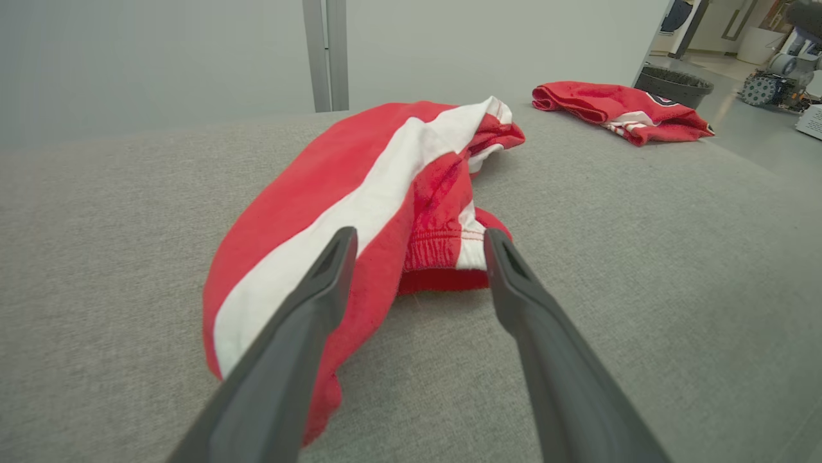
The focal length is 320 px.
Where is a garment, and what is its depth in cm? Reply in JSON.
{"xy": [638, 114], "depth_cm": 39.9}
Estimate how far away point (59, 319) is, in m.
0.151
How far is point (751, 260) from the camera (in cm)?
24.6
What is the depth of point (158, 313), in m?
0.160
